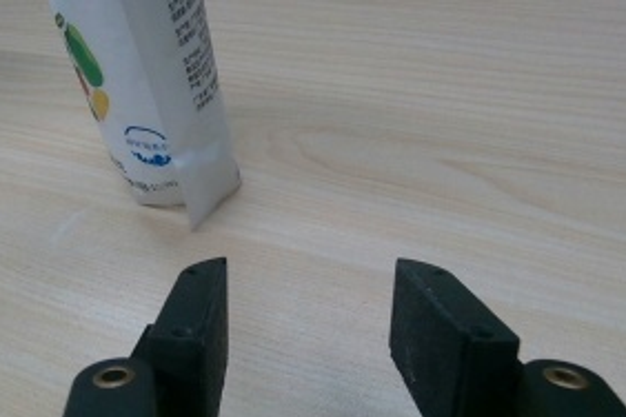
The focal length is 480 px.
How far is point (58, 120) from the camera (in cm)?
25.8
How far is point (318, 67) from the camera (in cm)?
27.2
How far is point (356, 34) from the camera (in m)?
0.294
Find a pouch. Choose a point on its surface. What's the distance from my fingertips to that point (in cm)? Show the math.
Where the fingertips would meet: at (308, 294), depth: about 11.2 cm
Pouch: at (149, 100), depth: about 14.9 cm
Ahead = object depth - fingertip depth = 14.9 - 11.2 = 3.7 cm
Right of the fingertips: about -4.6 cm
Down from the fingertips: about -5.8 cm
Total distance = sqrt(ahead^2 + right^2 + down^2) = sqrt(3.7^2 + (-4.6)^2 + (-5.8)^2) = 8.3 cm
